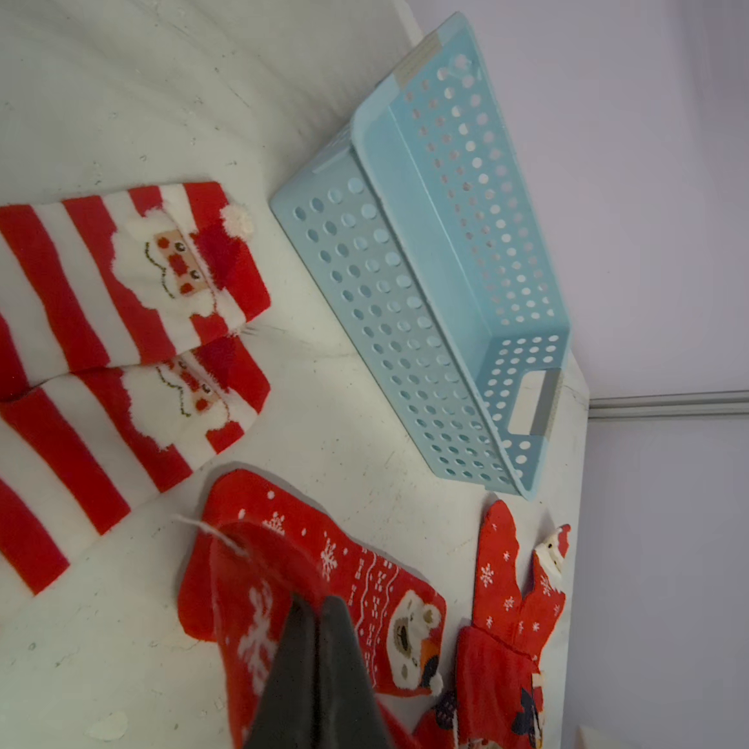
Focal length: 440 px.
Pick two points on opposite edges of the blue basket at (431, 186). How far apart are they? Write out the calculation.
Real span ≈ 28.1 cm
Opposite edges: (365, 100), (498, 491)
Apparent span = sqrt((498 - 365)^2 + (491 - 100)^2) = 413 px
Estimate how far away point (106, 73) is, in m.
0.21
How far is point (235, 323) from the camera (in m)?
0.24
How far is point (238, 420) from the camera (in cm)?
24.0
